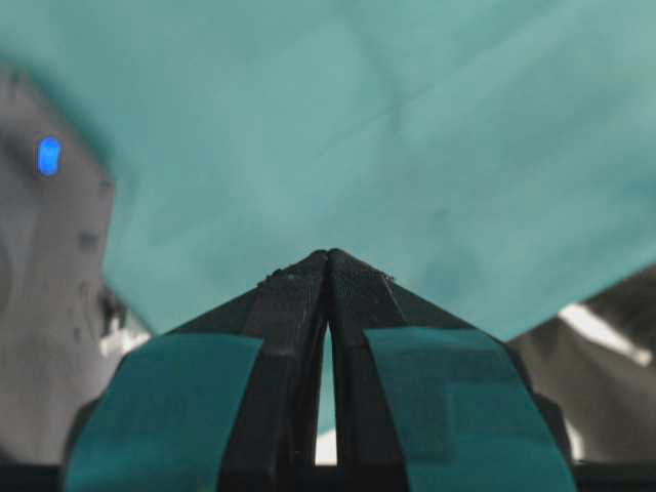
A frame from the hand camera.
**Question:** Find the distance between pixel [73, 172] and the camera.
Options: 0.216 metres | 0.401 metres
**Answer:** 0.401 metres

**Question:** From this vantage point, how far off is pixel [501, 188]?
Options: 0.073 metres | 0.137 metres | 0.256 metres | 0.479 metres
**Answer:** 0.479 metres

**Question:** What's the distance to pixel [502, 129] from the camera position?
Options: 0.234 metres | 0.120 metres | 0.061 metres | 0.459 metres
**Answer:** 0.459 metres

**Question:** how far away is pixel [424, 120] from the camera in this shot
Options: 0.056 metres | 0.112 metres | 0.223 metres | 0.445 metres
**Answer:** 0.445 metres

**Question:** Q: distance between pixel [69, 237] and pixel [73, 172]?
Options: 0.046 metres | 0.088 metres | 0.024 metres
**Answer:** 0.046 metres

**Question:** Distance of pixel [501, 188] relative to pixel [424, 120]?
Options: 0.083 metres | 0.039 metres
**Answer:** 0.083 metres

